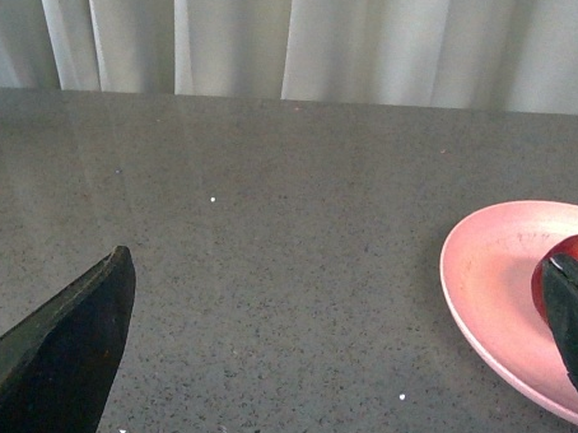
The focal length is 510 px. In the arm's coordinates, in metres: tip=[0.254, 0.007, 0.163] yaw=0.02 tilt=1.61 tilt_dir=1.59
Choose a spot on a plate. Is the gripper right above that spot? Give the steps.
Plate: at (492, 288)
Where the gripper would land: below the picture
Gap right in the picture ≈ 0.167 m
Gap up in the picture ≈ 0.239 m
Picture right, in the arm's axes = (cos(yaw), sin(yaw)) = (cos(0.02), sin(0.02)) = (1.000, 0.020)
Picture up, in the arm's axes = (-sin(yaw), cos(yaw)) = (-0.020, 1.000)
Move = gap right × picture right + gap up × picture up = 0.167 × (1.000, 0.020) + 0.239 × (-0.020, 1.000) = (0.162, 0.242) m
Goal = tip + move = (0.254, 0.007) + (0.162, 0.242) = (0.416, 0.249) m
Distance to move = √(0.162² + 0.242²) = 0.291 m
Lined up (within 0.02 m)? 0.291 ≥ 0.02, so no
